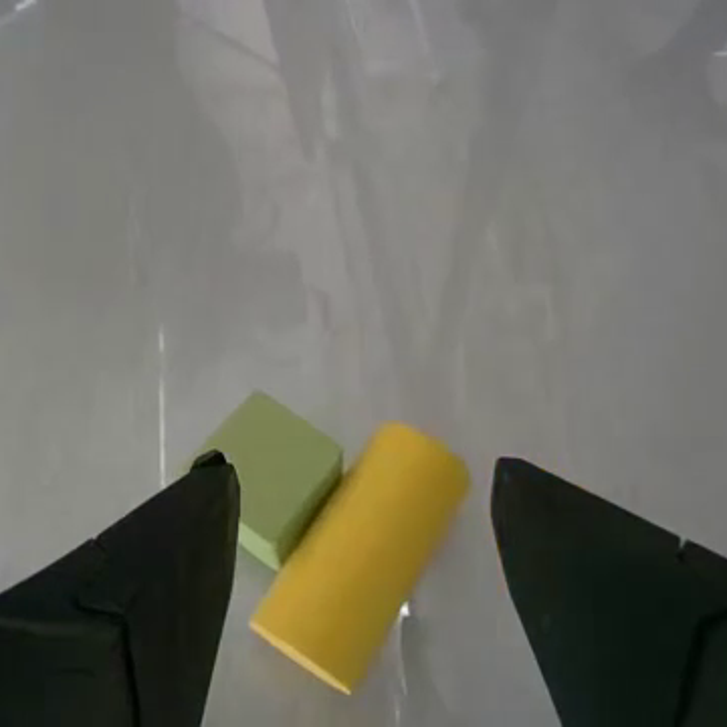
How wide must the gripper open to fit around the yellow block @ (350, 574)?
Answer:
29 millimetres
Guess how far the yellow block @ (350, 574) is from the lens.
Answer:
153 millimetres
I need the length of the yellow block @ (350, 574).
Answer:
63 millimetres
